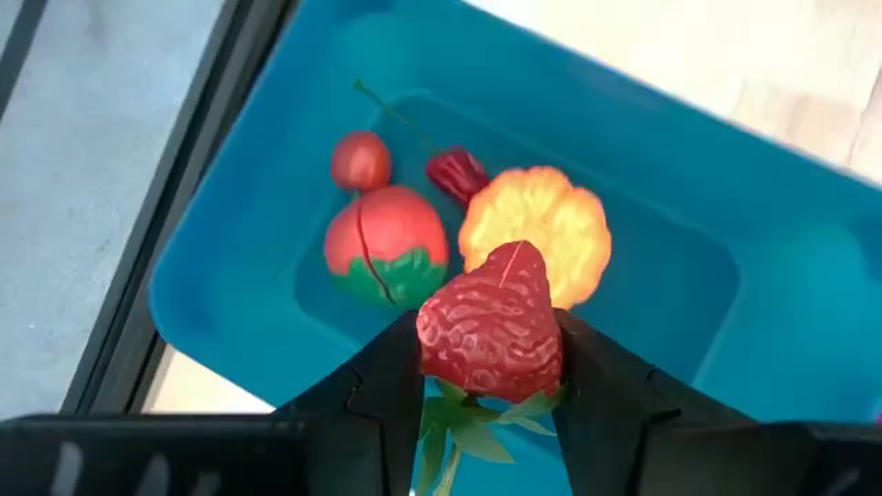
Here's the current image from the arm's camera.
Q: To pick up the red strawberry seen at x=491, y=331, how wide is it across in inches?
A: Looks like 1.1 in.
Q: Need depth of the red strawberry seen at x=491, y=331 from the camera. In inches, please.
A: Maybe 3.3 in.
Q: how far away is the tub seen at x=248, y=236 from the red tomato seen at x=385, y=248
In inches, please.
A: Approximately 1.8 in.
